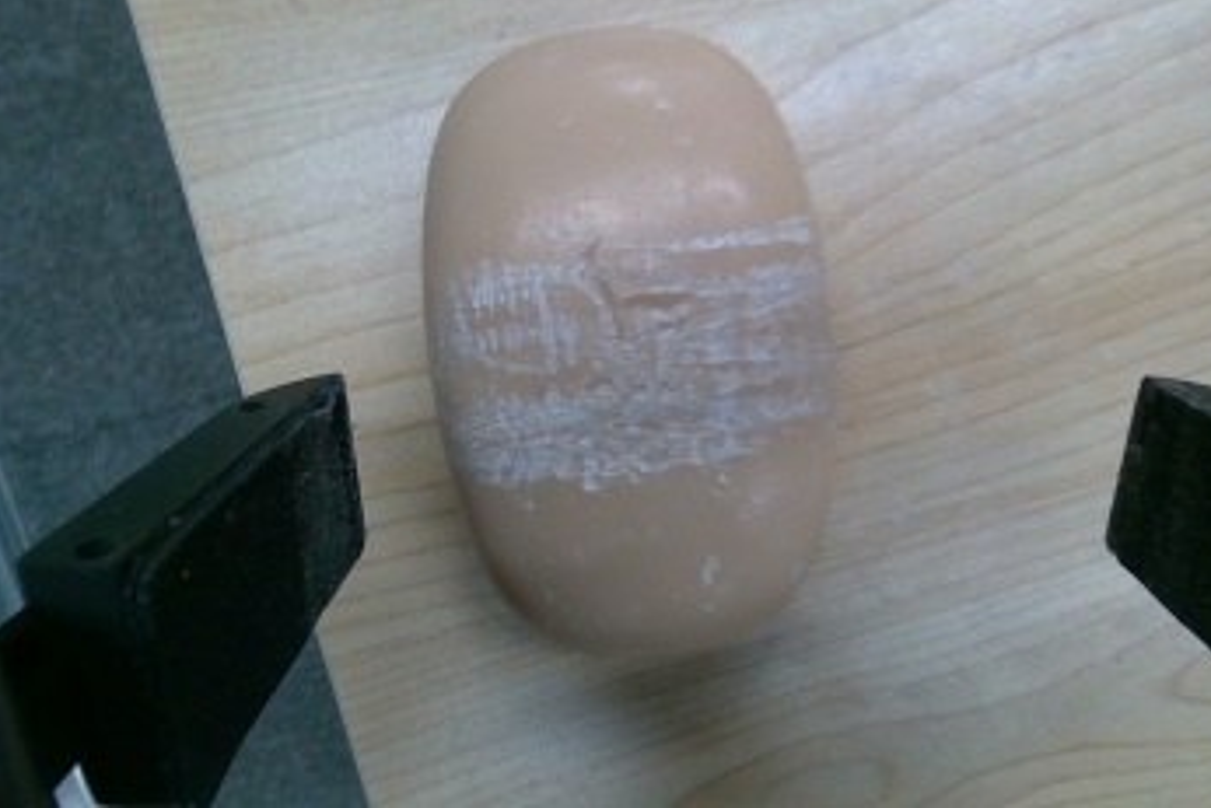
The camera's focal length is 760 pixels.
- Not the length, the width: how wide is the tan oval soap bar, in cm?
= 5.5
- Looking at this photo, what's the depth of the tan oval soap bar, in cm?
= 10.0
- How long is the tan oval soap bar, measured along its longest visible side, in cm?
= 8.8
